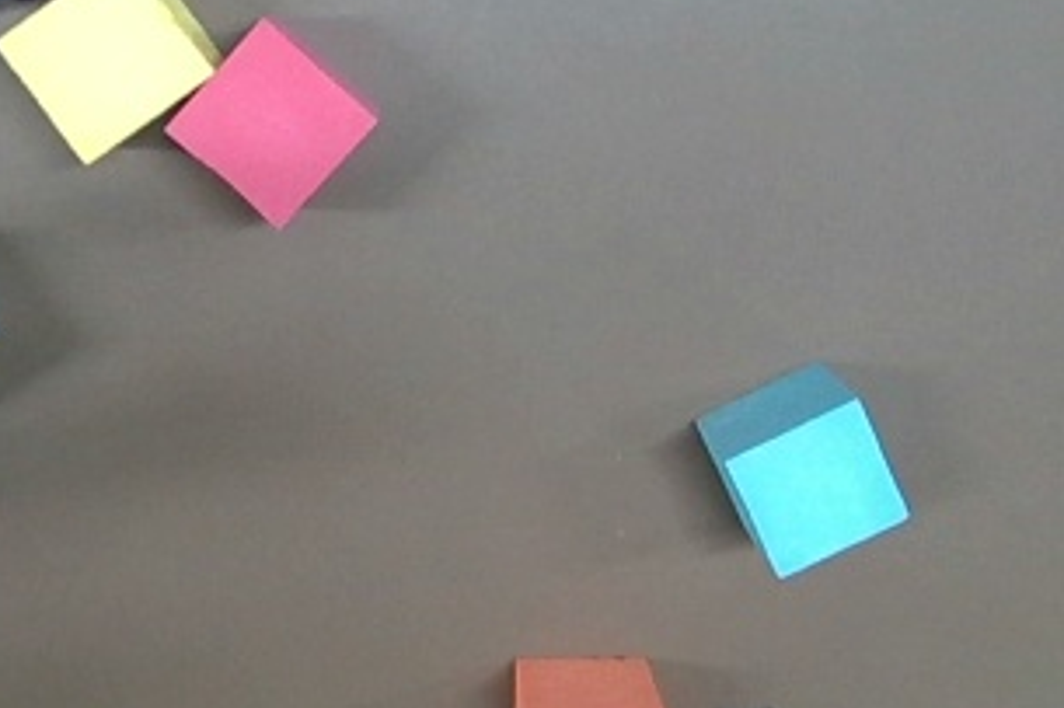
Nudging the pink cube at (273, 123) so it sits nearer the image's vertical centre line means moving it which way, left or right?
Right.
Suppose the image is cut in two down the middle and only the left piece is saved. Is the yellow cube at (116, 47) in the saved piece?
Yes.
If I poke the pink cube at (273, 123) on its right side, will it slide toward the centre of the photo?
No.
